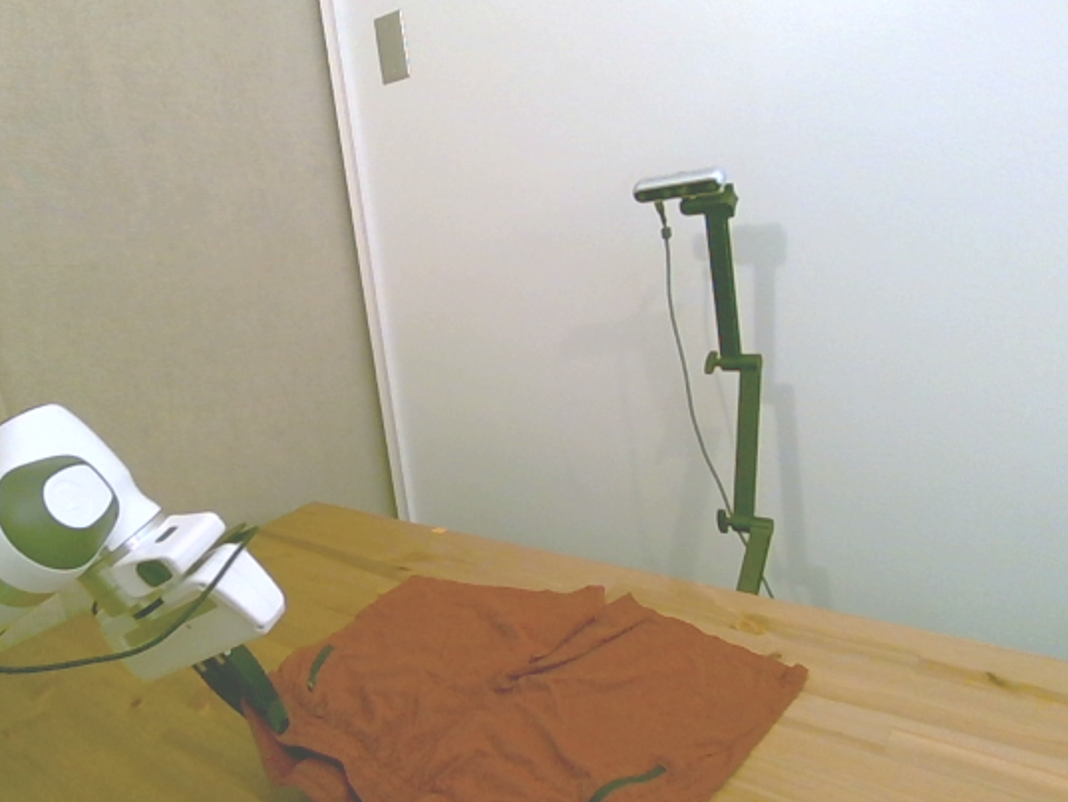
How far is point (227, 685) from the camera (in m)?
0.688
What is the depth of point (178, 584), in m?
0.620
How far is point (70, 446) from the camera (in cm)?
61.9
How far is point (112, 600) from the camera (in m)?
0.635
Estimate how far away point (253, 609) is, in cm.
61.7
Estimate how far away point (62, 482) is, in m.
0.568
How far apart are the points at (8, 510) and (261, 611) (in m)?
0.200
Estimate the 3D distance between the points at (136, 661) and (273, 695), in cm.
13.2
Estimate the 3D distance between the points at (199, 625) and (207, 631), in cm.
0.8
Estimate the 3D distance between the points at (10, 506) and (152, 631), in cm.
20.6
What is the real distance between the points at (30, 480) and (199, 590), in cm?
15.5
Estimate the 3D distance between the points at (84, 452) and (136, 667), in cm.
22.2
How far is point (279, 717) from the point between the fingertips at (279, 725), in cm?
1.4
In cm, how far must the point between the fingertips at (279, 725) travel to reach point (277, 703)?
2.3
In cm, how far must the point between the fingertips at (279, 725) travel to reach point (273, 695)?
3.1
